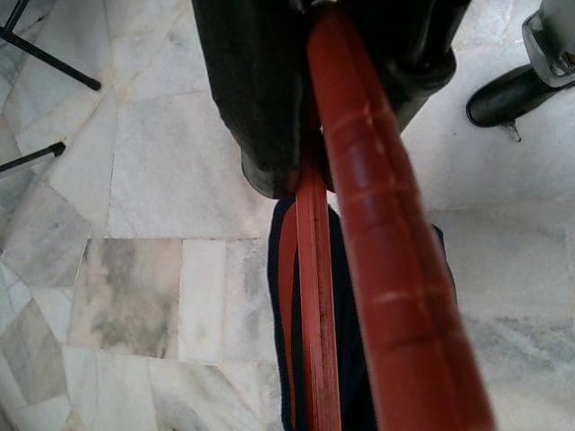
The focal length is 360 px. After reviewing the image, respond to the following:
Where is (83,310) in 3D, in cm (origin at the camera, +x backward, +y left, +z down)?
(-94.3, 54.2, 23.9)

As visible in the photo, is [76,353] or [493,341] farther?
[76,353]

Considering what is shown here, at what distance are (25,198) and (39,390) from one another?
0.566 m

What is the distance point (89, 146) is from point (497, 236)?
35.44 inches

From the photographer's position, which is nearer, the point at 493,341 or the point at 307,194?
the point at 307,194

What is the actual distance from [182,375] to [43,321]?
0.460m

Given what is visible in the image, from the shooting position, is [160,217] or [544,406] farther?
[160,217]

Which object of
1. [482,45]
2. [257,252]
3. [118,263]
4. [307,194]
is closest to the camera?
[307,194]

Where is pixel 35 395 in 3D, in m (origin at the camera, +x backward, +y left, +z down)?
(-1.054, 0.748, 0.522)

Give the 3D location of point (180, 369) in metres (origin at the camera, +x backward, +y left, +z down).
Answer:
(-0.865, 0.261, 0.362)

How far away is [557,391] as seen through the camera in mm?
604

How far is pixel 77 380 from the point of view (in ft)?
3.241

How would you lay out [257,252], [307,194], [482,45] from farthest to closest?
[257,252] > [482,45] > [307,194]

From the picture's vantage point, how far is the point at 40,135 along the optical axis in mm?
916

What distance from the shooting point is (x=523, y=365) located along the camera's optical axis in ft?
2.017

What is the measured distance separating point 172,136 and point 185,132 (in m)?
0.033

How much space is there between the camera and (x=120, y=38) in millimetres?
812

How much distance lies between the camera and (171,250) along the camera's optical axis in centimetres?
82.5

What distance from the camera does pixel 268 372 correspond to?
786mm

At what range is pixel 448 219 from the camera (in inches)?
24.50

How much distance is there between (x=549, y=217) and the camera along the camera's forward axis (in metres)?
0.569

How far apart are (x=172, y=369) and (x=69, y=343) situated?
0.333 meters

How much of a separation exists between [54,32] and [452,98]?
0.922m
